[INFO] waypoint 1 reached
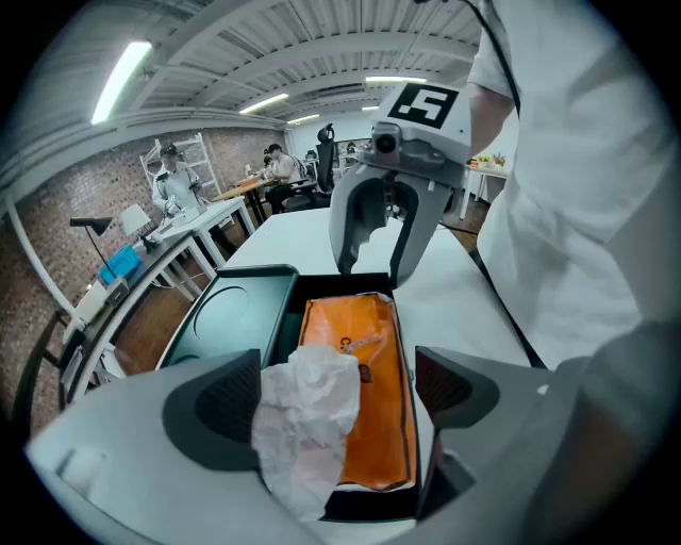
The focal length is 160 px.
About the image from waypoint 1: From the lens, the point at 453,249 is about 0.295 meters away.
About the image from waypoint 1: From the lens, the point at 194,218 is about 1.041 meters away.
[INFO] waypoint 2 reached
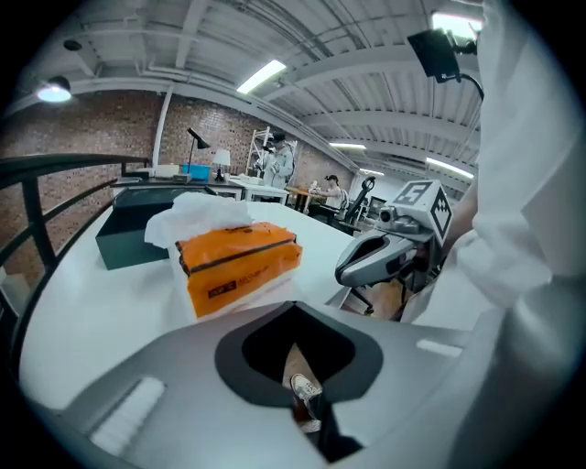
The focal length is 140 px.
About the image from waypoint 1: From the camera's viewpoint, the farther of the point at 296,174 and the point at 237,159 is the point at 237,159.
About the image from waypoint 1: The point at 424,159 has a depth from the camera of 0.108 meters.
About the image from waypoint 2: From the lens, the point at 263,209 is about 0.593 meters away.
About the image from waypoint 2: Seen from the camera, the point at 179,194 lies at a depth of 0.279 meters.
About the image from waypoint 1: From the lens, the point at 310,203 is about 1.414 meters away.
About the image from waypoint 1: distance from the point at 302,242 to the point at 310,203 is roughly 1.167 meters
